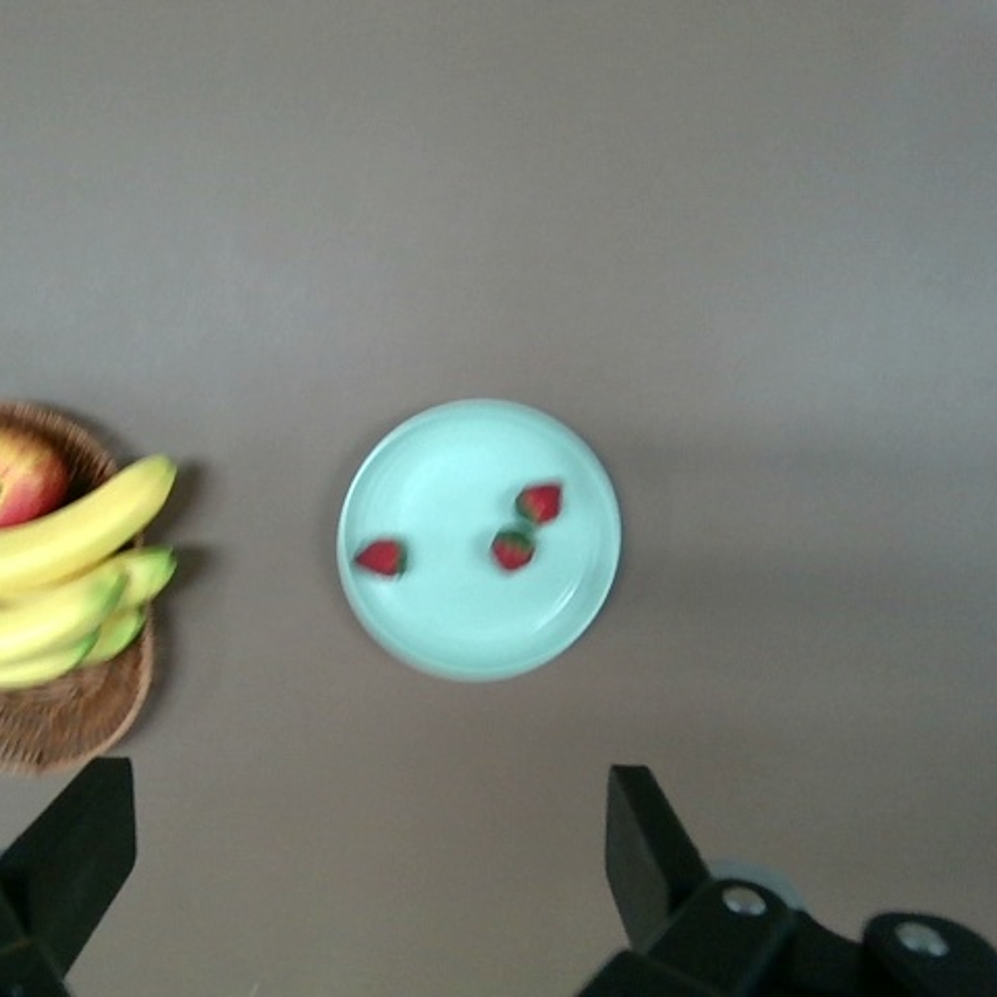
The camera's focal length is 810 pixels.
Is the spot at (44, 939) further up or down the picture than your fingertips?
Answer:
Down
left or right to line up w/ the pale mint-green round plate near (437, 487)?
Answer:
Right
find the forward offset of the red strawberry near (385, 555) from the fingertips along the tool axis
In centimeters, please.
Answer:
41.2 centimeters
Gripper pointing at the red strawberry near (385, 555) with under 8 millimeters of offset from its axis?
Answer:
No
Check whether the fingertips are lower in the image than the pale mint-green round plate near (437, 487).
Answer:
Yes
